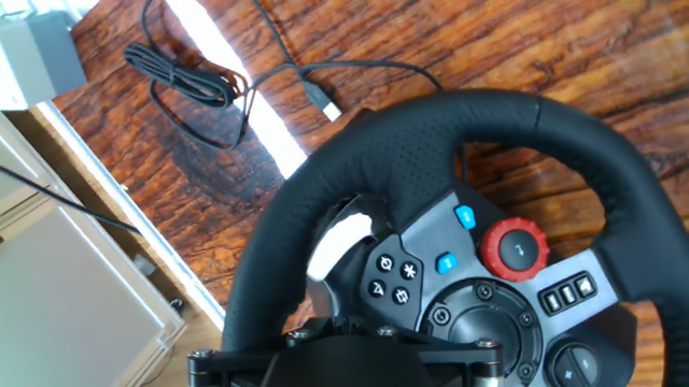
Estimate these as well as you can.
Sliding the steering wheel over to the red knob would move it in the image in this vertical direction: down.
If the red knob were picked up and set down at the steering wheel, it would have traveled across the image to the left.
